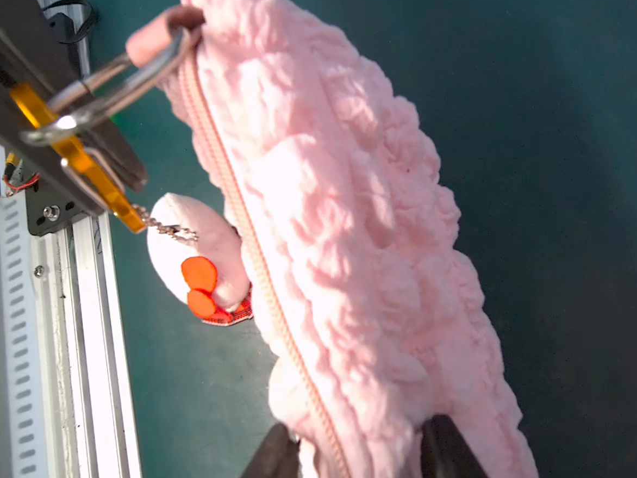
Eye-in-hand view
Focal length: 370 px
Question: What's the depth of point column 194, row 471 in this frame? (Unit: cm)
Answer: 26.3 cm

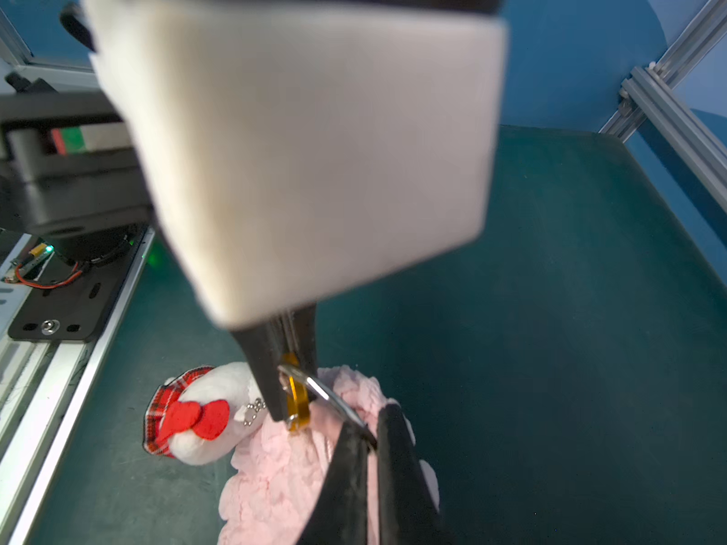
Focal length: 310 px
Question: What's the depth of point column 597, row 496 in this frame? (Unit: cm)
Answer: 27.4 cm

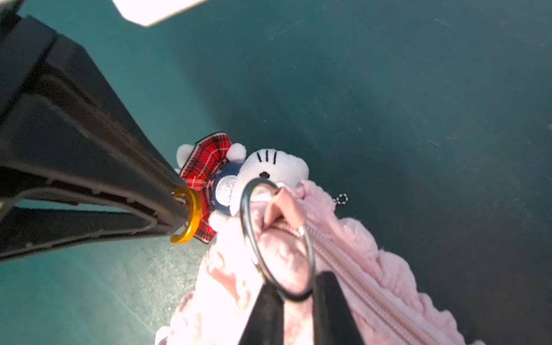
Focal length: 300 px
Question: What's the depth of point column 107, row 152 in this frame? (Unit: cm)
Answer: 10.1 cm

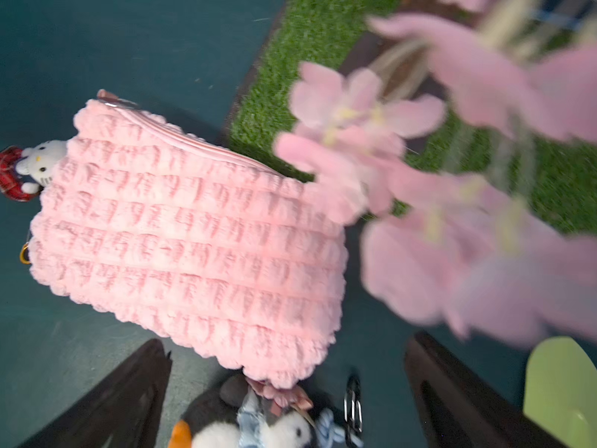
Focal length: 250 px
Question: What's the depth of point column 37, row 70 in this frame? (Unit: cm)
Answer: 32.3 cm

